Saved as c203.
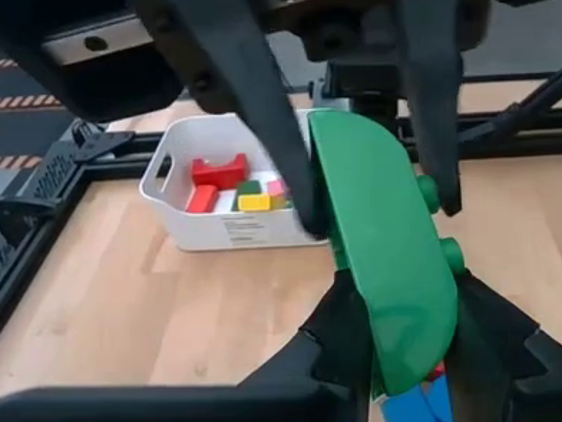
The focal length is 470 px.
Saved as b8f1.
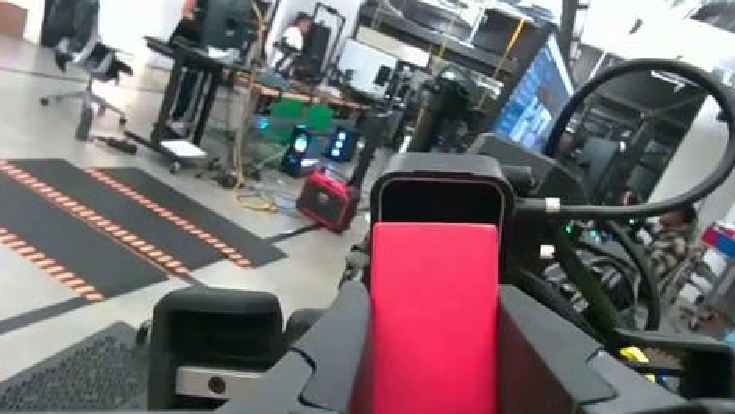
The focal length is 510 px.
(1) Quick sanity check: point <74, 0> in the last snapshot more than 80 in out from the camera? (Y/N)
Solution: Y
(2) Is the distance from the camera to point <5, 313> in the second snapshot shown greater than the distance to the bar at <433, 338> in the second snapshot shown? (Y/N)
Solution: Y
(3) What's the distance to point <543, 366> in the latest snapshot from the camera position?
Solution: 3 in, roughly.
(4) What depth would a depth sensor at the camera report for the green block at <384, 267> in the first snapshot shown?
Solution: 4 in, roughly.
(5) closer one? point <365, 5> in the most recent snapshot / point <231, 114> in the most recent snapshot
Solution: Pretty sure it's point <231, 114> in the most recent snapshot.
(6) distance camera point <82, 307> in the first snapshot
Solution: 19 in from the camera.
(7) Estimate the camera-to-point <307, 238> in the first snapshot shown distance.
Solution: It's roughly 19 in from the lens.
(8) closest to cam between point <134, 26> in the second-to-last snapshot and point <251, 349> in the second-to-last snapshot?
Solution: Point <134, 26> in the second-to-last snapshot is closest.
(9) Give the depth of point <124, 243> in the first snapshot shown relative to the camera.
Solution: About 21 in.
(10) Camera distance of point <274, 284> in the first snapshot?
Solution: That's 18 in.
